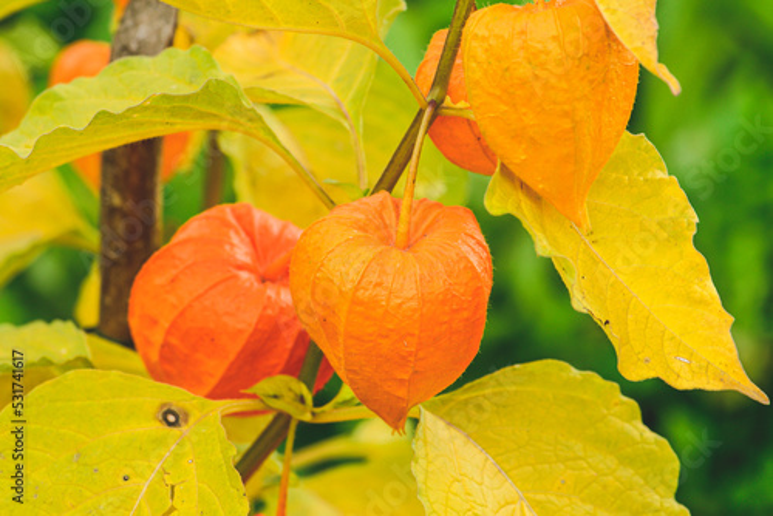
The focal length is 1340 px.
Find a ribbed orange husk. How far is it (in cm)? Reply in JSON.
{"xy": [393, 297], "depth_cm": 29.1}
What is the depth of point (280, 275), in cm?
36.9
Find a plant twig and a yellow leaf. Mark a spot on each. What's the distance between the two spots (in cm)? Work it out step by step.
Plant twig: pixel (412, 181), depth ≈ 31.2 cm
Yellow leaf: pixel (637, 269), depth ≈ 31.4 cm
Gap in the image plane ≈ 5.7 cm
Depth gap = 31.4 − 31.2 = 0.2 cm
Straight-line distance = √(gap in the image plane² + depth gap²) = √(5.7² + 0.2²) = 5.7 cm
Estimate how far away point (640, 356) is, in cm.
30.6
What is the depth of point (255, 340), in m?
0.36
